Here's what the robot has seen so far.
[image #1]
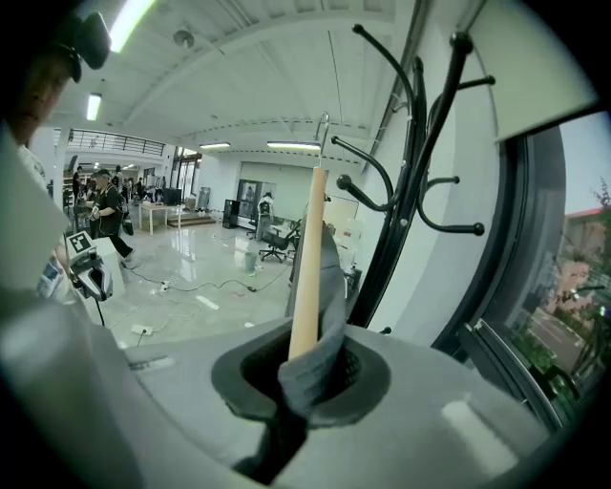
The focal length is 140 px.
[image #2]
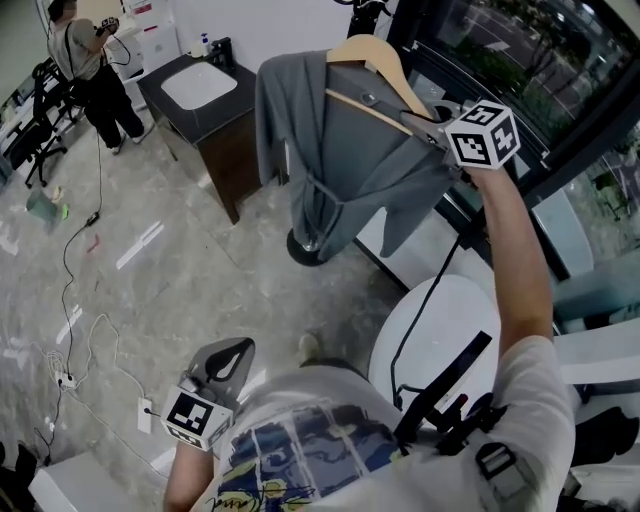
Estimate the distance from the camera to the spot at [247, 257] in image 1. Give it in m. 2.50 m
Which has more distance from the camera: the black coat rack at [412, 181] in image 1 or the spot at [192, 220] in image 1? The spot at [192, 220] in image 1
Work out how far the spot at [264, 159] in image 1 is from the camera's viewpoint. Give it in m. 4.17 m
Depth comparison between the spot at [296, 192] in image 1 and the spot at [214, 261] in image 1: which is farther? The spot at [296, 192] in image 1
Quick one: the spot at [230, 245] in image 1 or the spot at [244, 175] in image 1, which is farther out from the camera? The spot at [244, 175] in image 1
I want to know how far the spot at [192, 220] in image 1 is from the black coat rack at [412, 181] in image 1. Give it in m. 5.50 m
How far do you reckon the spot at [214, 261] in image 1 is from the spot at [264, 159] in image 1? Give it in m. 3.51 m
